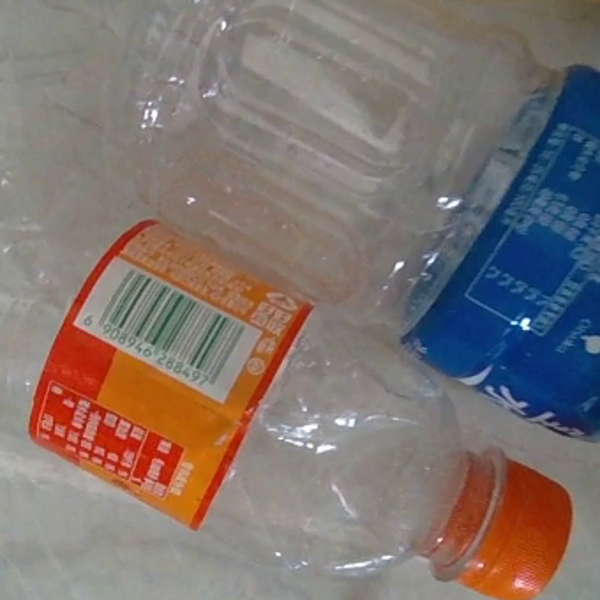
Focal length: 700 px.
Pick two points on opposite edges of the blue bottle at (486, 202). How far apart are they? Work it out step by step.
Real size ~ 5.6 cm
Opposite edges: (411, 348), (556, 71)
Size in pixels = sqrt((556 - 411)**2 + (348 - 71)**2) = 313 px
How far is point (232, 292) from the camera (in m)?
0.138
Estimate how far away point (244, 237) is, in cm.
18.4
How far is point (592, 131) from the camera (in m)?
0.113
